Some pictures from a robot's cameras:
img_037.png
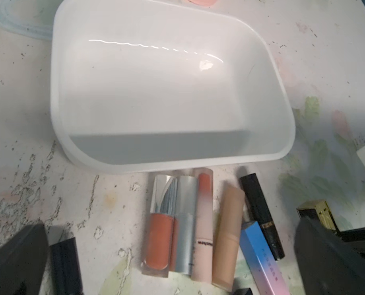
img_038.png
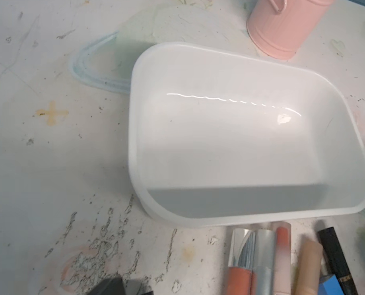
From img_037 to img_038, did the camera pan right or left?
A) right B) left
B)
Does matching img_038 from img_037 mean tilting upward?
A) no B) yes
B)
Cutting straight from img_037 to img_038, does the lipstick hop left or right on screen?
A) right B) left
A)
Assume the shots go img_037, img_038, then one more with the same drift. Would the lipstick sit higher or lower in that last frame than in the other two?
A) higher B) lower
B)
